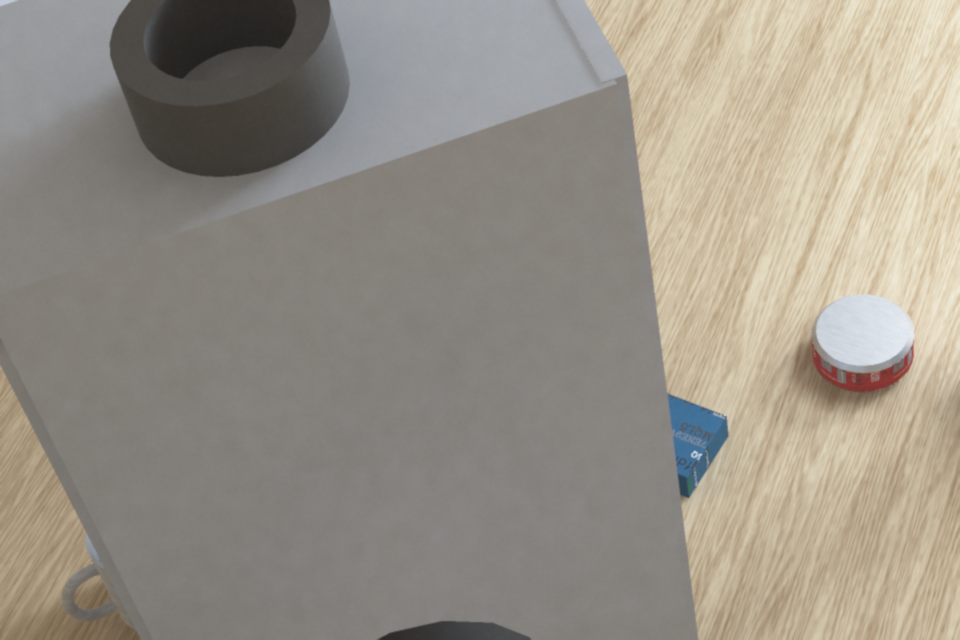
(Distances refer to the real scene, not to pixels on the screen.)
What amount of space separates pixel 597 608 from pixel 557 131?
0.423m

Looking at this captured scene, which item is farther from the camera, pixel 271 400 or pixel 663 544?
pixel 663 544

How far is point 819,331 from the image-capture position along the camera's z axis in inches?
68.62

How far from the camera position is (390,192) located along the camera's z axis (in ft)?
3.326

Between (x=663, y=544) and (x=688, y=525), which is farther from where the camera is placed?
(x=688, y=525)

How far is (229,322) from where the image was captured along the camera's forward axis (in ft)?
3.420

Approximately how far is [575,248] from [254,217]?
182 mm

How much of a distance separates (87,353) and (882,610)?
794mm

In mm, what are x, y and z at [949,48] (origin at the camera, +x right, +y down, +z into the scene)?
(450, -260, 1987)

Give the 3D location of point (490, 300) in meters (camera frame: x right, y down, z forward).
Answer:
(0.006, -0.010, 1.093)

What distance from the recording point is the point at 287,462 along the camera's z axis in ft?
3.722

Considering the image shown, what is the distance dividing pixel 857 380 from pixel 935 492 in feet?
0.387

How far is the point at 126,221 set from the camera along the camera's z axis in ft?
3.277

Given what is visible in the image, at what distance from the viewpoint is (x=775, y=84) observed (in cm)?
199.0

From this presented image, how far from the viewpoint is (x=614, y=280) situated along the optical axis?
111.3 cm

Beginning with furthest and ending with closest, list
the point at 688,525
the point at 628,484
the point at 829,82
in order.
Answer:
1. the point at 829,82
2. the point at 688,525
3. the point at 628,484

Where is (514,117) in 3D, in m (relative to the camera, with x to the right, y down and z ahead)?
(0.017, -0.098, 1.006)

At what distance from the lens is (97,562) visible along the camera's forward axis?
1.627 metres

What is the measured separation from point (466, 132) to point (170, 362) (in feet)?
0.633

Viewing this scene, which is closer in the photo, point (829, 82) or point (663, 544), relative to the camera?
point (663, 544)

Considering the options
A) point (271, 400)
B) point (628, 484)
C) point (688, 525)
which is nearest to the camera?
point (271, 400)

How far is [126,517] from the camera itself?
112.4 centimetres

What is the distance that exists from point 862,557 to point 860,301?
238 millimetres
